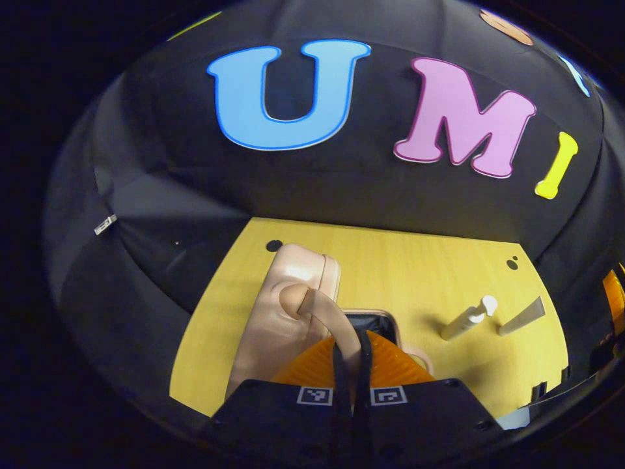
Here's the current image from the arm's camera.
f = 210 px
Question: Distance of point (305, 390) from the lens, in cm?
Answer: 6.6cm.

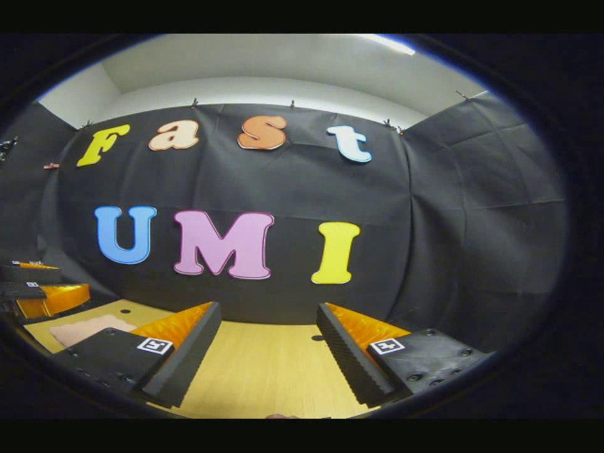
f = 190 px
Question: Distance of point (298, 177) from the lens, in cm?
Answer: 72.8cm.

